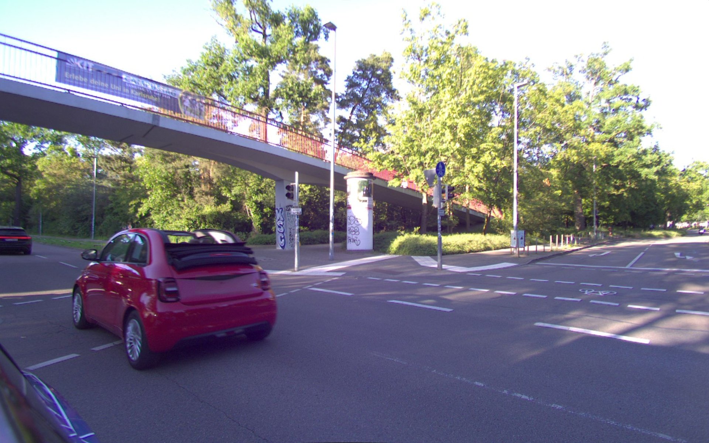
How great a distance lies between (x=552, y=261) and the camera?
16.5 meters

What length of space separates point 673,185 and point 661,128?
90.9 ft

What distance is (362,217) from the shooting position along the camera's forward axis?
18.5 meters

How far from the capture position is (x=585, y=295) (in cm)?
857

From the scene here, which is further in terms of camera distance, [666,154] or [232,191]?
[666,154]

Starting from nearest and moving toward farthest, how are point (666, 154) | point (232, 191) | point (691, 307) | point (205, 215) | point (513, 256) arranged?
point (691, 307), point (513, 256), point (205, 215), point (232, 191), point (666, 154)

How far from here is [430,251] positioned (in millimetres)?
18233

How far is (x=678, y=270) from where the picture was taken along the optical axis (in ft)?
41.6

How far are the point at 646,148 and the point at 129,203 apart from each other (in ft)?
174

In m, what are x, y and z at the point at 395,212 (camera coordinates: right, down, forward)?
(5.25, -0.92, 41.84)

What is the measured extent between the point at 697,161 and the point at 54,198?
9232 centimetres

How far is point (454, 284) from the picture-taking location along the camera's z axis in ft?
34.7

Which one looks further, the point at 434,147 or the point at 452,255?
the point at 434,147

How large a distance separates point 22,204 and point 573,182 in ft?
305

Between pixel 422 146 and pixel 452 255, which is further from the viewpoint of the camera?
pixel 422 146

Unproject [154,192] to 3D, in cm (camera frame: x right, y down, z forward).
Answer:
(-1726, -237, 3267)

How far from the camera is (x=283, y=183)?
2070 centimetres

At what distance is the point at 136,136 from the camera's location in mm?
14597

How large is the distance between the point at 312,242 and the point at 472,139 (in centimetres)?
1240

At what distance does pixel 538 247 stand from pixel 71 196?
157 ft

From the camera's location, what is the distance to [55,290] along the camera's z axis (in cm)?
873

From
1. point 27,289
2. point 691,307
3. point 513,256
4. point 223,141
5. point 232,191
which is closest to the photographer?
point 691,307

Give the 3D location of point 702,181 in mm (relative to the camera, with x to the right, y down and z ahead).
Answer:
(53187, -5627, 55472)
